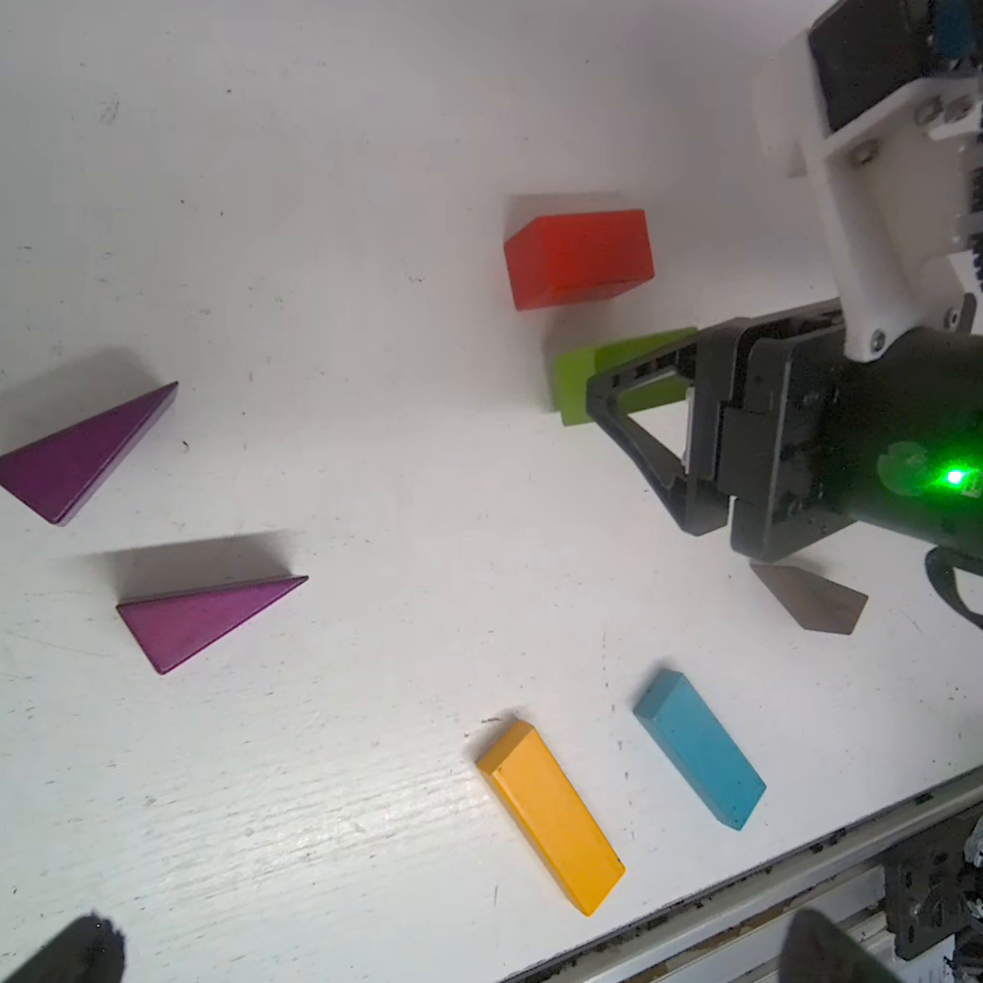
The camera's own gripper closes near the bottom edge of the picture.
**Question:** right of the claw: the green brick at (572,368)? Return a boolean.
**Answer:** True

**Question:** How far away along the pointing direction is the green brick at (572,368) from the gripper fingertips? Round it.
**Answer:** 24 cm

